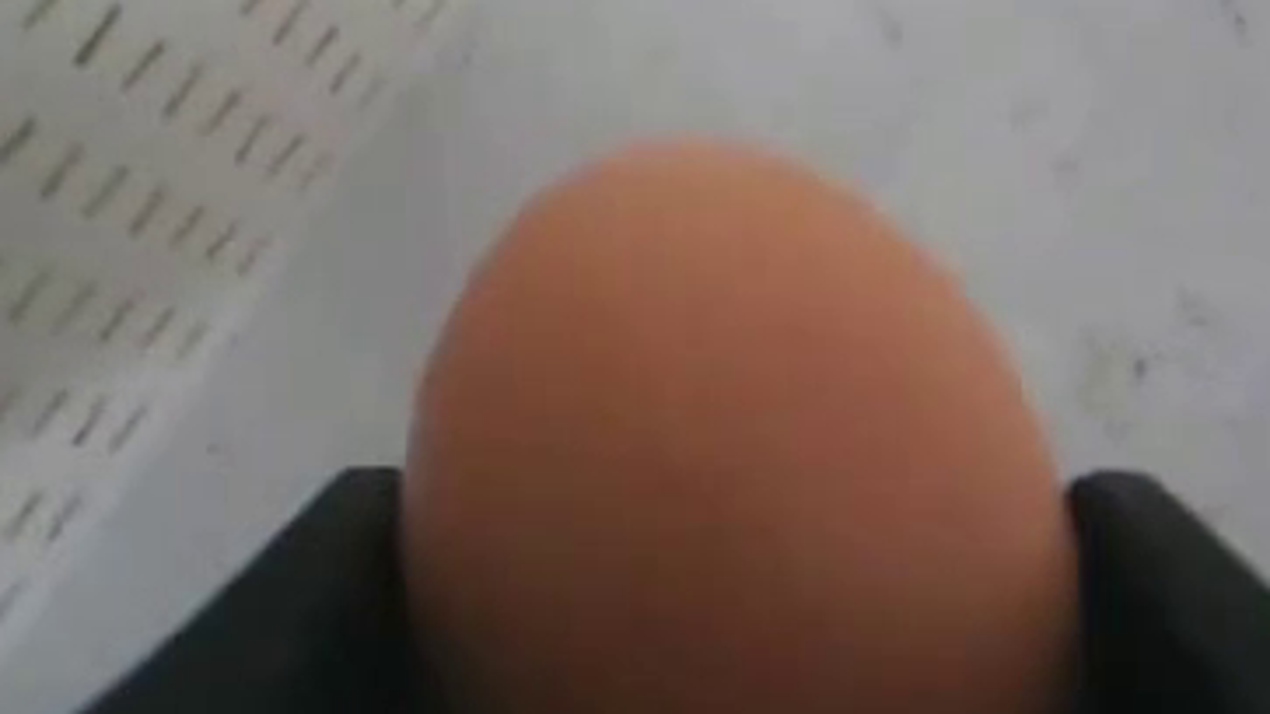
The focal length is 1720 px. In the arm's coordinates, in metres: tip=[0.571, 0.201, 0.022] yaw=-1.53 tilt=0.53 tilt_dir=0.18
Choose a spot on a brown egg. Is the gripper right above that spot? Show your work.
Brown egg: at (732, 502)
Where the gripper would land: (757, 601)
Error right in the picture ~ 0.000 m
Error up in the picture ~ 0.008 m
Picture right, in the arm's axes = (cos(yaw), sin(yaw)) = (cos(-1.53), sin(-1.53)) = (0.041, -0.999)
Picture up, in the arm's axes = (-sin(yaw), cos(yaw)) = (0.999, 0.041)
Move = error right * picture right + error up * picture up = 0.000 * (0.041, -0.999) + 0.008 * (0.999, 0.041) = (0.008, 0.000) m
Goal = tip + move = (0.571, 0.201) + (0.008, 0.000) = (0.579, 0.201) m
Length of the move = sqrt(0.008**2 + 0.000**2) = 0.008 m
Lined up (within 0.02 m)? 0.008 < 0.02, so yes
